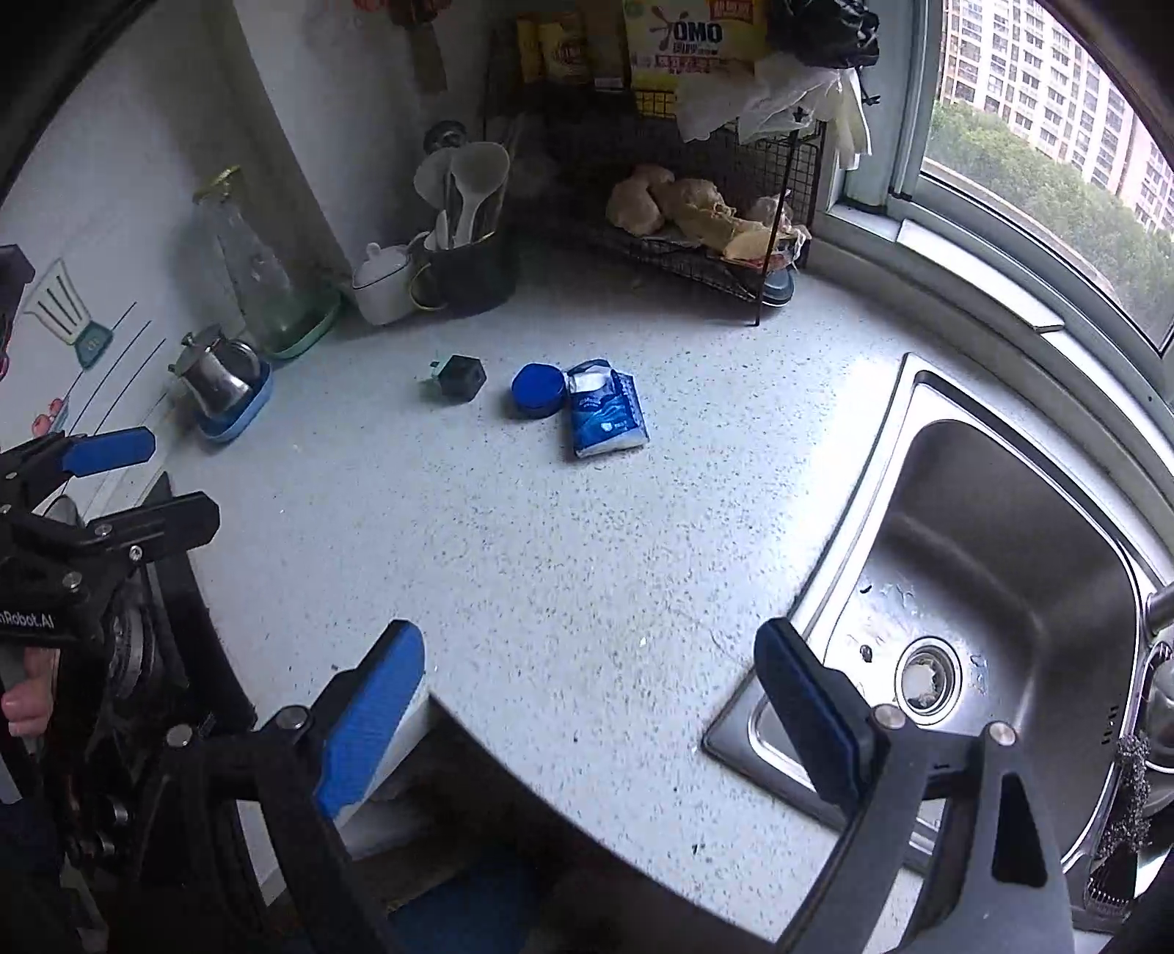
Operator: will need to grip the round blue plastic cap at <540, 385>, how wide is it
Robot: about 1.7 inches
Operator: Please work out how wide the blue tissue pack at <605, 405> is.
Robot: about 2.0 inches
Operator: What's the length of the vector from the blue tissue pack at <605, 405> to the round blue plastic cap at <540, 385>?
Robot: about 2.2 inches
Operator: i need the depth for the blue tissue pack at <605, 405>
Robot: about 12.6 inches
